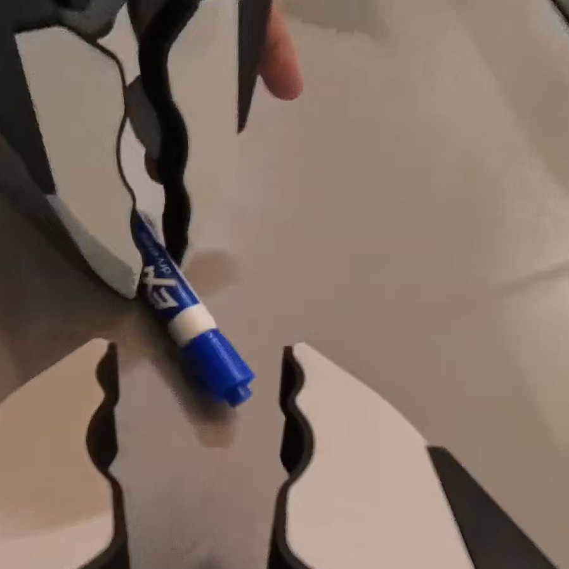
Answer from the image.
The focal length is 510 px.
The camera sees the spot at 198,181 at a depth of 7.3 inches.
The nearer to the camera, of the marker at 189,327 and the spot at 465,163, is the marker at 189,327.
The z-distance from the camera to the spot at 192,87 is 6.7 inches.
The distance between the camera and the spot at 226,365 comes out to 7.1 inches.
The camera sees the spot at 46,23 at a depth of 5.3 inches.
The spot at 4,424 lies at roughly 3.4 inches from the camera.
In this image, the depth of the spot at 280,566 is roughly 2.7 inches.
